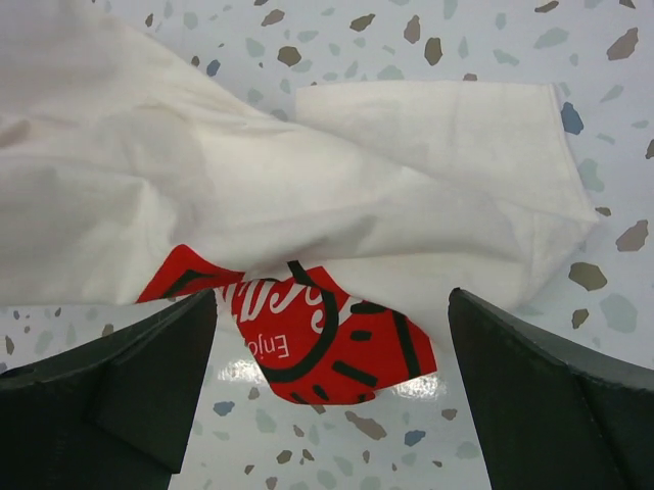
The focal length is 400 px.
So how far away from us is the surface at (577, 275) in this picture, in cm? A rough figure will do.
It's roughly 25 cm from the lens.

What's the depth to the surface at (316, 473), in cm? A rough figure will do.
The surface at (316, 473) sits about 29 cm away.

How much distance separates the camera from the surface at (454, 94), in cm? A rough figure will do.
28 cm, roughly.

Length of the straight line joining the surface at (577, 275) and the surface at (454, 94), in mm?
Somewhere around 144 mm.

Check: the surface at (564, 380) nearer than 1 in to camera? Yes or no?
no

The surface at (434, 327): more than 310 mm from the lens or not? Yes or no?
no

